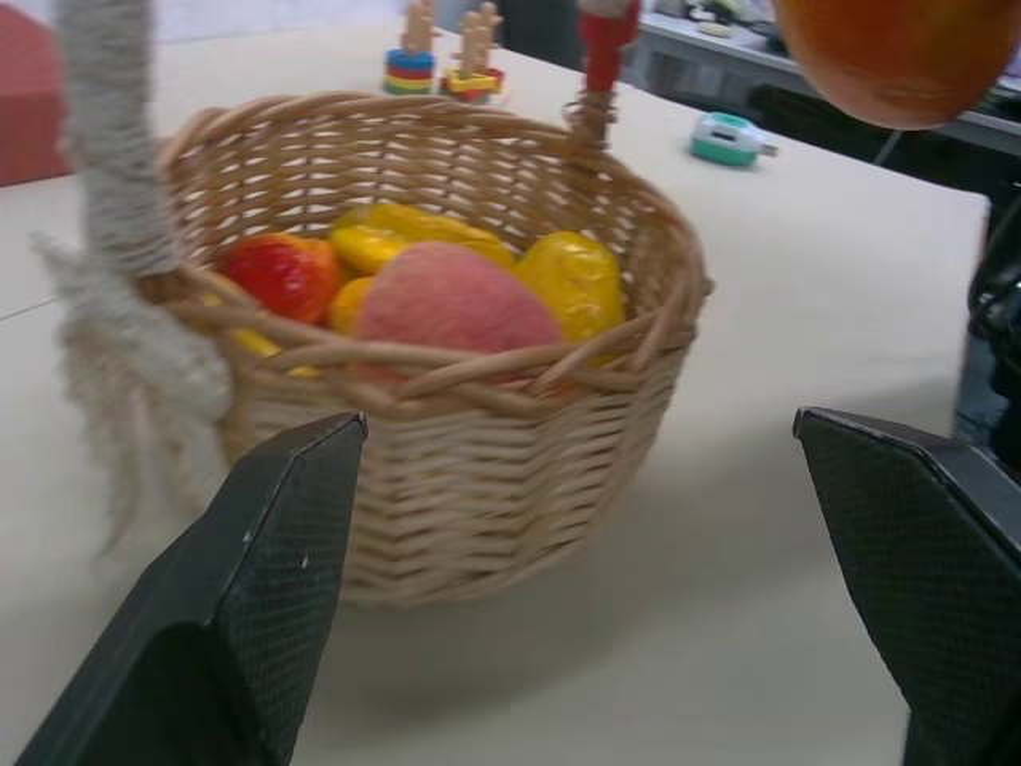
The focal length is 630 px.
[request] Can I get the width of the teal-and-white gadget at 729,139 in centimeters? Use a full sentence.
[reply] For the teal-and-white gadget at 729,139, the width is 4.9cm.
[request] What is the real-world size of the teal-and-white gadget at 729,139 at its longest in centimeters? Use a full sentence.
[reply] Measured end to end, the teal-and-white gadget at 729,139 is approximately 8.8cm.
